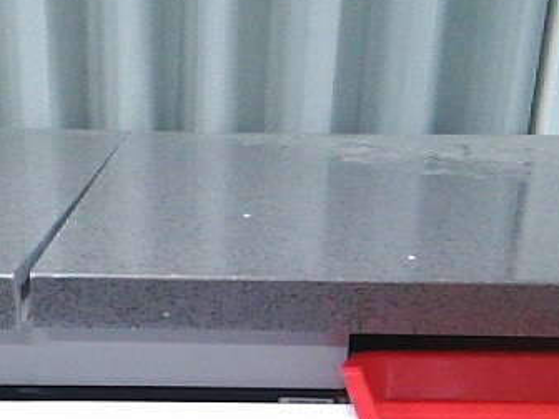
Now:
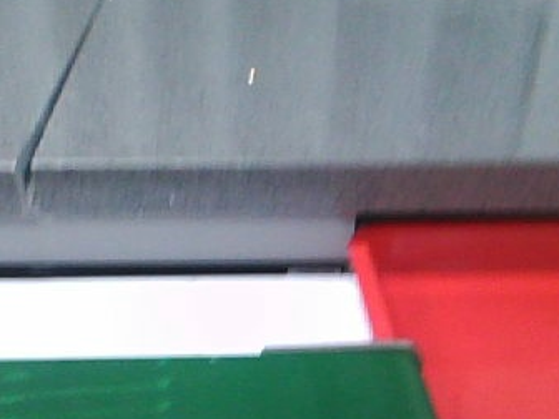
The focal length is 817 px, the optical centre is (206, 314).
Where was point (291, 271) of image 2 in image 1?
[283, 401]
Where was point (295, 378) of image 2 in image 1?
out of view
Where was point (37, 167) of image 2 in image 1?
[35, 279]
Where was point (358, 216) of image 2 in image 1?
[351, 340]
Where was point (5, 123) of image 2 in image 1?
[6, 245]
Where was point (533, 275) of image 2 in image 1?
[532, 403]
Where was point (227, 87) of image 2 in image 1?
[223, 223]
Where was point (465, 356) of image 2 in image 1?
out of view
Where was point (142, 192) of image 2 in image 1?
[136, 306]
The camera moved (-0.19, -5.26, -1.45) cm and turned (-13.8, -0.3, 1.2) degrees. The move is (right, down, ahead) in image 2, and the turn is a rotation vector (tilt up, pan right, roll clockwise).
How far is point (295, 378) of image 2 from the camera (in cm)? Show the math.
Same point in image 1: out of view, so can't triangulate
Estimated depth ≈ 39.1 cm
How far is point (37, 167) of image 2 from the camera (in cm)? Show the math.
Same point in image 1: (35, 279)
Lens distortion: small
Without the rotation = (35, 279) rotated by (13.8, 0.3, -1.2) degrees = (30, 80)
Disparity in y = 80 - 167 = -87 px
Pixels from centre = 80 - 314 = -234 px
Depth = (focal length × move down - pixels from centre × move ahead) / disparity = (817 × (-5.26) - (-234) × (-1.45)) / (-87) = (-4297.42 - 339.3) / (-87) = -4636.72 / (-87) = 53.3 cm
